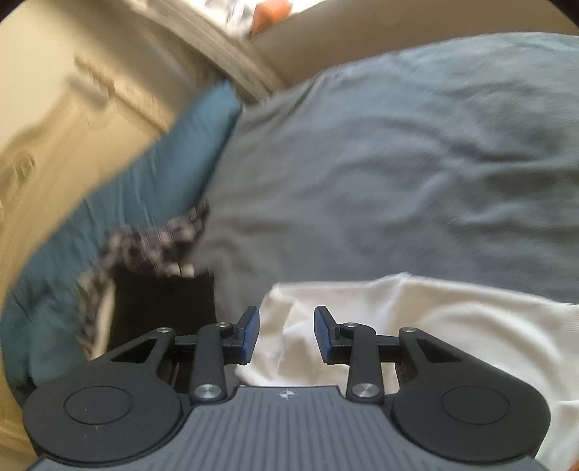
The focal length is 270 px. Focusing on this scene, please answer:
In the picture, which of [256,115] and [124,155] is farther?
[124,155]

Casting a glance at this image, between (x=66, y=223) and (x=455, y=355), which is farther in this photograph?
(x=66, y=223)

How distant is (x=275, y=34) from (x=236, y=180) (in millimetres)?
1094

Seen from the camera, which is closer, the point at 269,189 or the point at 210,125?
the point at 269,189

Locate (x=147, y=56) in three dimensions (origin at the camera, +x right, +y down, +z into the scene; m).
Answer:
(-0.769, -1.059, 1.060)

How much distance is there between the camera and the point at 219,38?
1.101m

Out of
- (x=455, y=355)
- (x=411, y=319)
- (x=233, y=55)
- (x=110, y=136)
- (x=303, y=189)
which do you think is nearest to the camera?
(x=455, y=355)

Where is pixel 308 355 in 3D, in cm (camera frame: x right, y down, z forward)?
(2.5, 12.7, 30.4)

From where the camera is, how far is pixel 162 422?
0.045 meters

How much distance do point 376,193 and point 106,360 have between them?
1.283ft

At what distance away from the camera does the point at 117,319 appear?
17.11 inches

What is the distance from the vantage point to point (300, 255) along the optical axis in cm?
42.6

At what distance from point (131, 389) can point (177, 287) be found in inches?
20.06

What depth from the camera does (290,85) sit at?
1416 millimetres

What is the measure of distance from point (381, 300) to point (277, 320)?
15.1cm

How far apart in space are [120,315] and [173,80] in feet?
4.455

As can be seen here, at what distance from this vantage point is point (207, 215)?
679 millimetres

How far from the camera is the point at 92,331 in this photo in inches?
16.57

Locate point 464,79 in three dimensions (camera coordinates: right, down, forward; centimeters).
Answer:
(34.4, -32.8, 36.1)

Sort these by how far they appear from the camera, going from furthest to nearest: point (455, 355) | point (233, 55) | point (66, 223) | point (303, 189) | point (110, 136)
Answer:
point (233, 55) > point (110, 136) > point (66, 223) > point (303, 189) > point (455, 355)

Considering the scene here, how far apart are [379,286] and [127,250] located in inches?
20.50

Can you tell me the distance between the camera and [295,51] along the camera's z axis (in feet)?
3.937

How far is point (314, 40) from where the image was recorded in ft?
3.613
